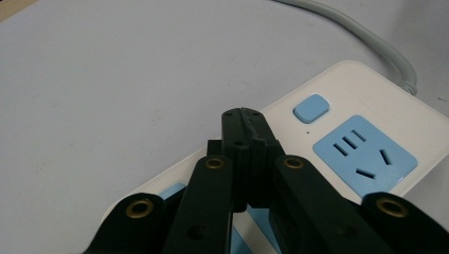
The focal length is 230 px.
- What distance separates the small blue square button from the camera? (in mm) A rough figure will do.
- The small blue square button sits about 115 mm away.
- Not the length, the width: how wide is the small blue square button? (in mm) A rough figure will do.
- Close to 11 mm.
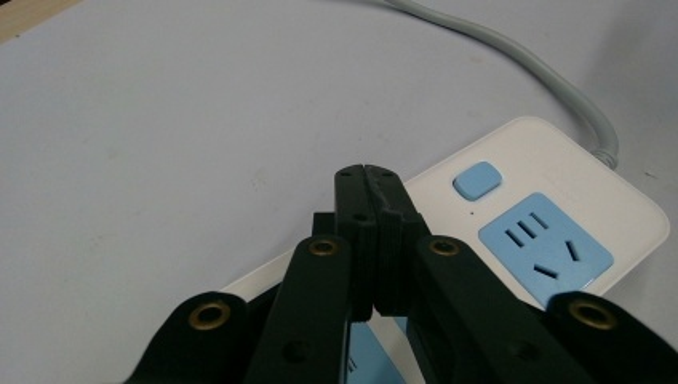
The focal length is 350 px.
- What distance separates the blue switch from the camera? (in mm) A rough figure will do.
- The blue switch sits about 130 mm away.
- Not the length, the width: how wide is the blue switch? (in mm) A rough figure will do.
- Close to 12 mm.
